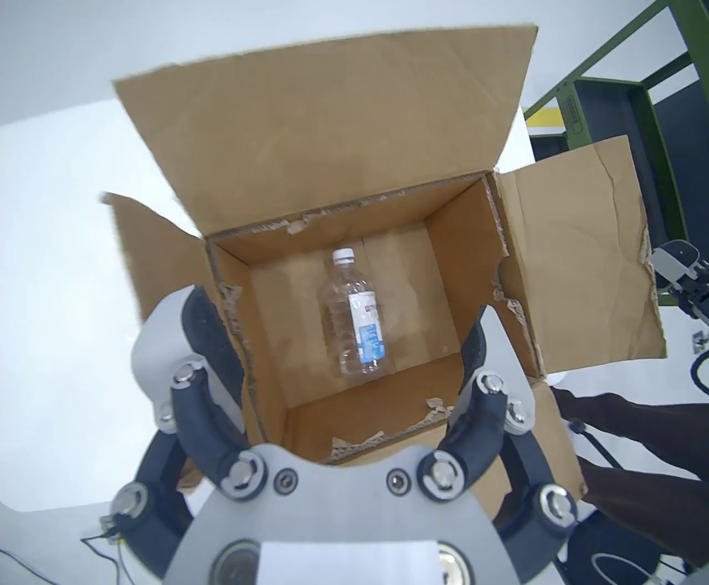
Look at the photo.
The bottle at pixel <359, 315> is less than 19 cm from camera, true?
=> No.
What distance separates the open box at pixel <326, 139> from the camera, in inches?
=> Approximately 8.1 in.
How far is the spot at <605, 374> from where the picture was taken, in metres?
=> Approximately 1.236 m.
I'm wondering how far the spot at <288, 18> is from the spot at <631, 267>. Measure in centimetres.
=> Approximately 145.4 cm.
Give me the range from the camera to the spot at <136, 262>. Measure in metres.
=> Approximately 0.127 m.
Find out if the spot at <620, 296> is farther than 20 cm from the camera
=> Yes.
